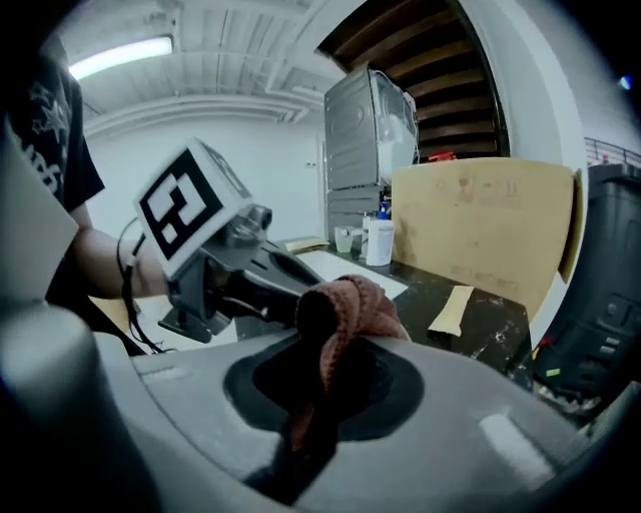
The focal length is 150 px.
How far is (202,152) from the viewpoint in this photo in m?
0.067

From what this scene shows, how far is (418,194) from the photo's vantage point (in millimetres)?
403

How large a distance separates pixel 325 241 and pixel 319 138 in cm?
265.3

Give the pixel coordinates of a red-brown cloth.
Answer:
(346,306)

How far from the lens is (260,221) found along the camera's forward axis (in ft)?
0.437

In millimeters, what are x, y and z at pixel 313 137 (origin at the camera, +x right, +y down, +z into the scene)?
(-170, -2102, 2378)

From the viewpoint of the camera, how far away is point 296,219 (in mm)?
2652

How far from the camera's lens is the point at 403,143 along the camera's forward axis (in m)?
0.756

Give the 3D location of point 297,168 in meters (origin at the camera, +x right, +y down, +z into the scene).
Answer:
(-0.438, -1.455, 2.410)

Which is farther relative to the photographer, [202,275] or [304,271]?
[304,271]

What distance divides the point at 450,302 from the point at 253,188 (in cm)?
256.7

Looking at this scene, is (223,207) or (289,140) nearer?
(223,207)

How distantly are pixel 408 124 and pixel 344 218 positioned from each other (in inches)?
32.20

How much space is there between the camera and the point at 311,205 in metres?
2.729

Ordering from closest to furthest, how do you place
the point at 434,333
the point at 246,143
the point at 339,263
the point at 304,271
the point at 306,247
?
1. the point at 304,271
2. the point at 434,333
3. the point at 339,263
4. the point at 306,247
5. the point at 246,143

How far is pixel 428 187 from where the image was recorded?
370 millimetres

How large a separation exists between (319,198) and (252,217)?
2817 millimetres

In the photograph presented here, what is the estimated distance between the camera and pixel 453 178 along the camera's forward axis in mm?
304
